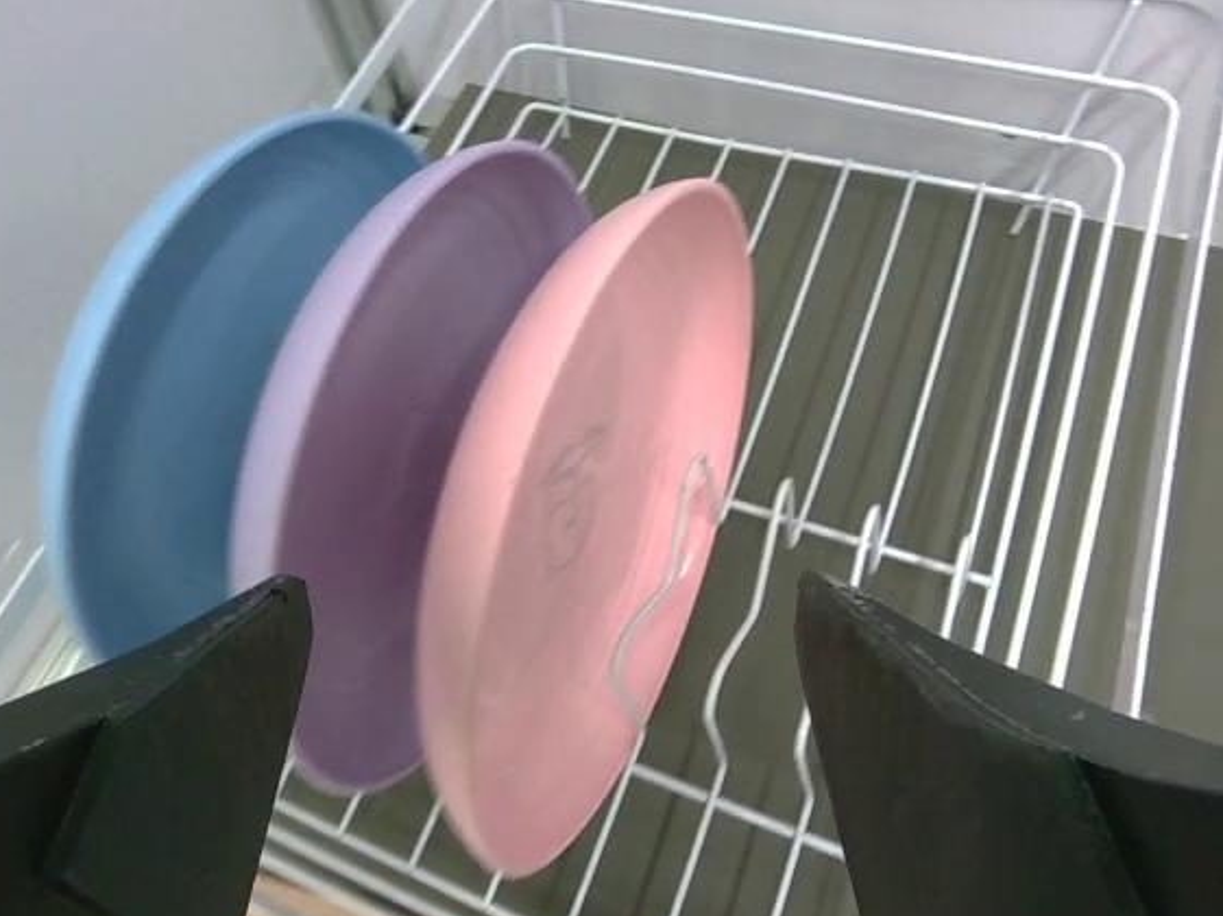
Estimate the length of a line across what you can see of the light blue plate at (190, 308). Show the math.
Real span ~ 15.0 cm
Edge pixels: (75, 626), (306, 113)
Span in the image = sqrt((306 - 75)**2 + (626 - 113)**2) = 563 px
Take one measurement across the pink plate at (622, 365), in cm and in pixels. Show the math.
Real span ~ 16.6 cm
Edge pixels: (479, 857), (672, 184)
Span in the image = sqrt((672 - 479)**2 + (857 - 184)**2) = 700 px
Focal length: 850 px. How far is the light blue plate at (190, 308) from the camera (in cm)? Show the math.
Depth = focal length * real span / span in the image = 850 * 15.0 / 563 = 22.6 cm
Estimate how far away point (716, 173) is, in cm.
43.5
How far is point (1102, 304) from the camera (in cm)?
38.0
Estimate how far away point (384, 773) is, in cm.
24.0
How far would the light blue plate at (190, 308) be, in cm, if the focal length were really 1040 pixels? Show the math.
Depth = focal length * real span / span in the image = 1040 * 15.0 / 563 = 27.7 cm
